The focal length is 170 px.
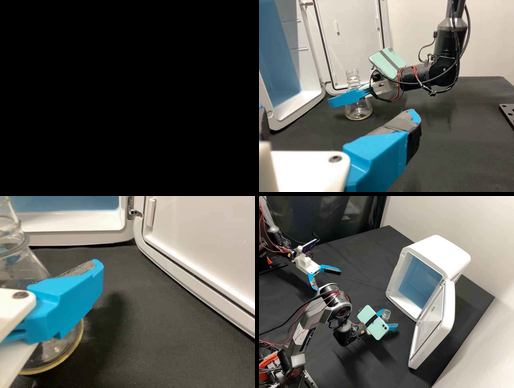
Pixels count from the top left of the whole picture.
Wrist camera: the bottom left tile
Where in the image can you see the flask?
[19,272]

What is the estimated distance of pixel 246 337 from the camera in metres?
0.180
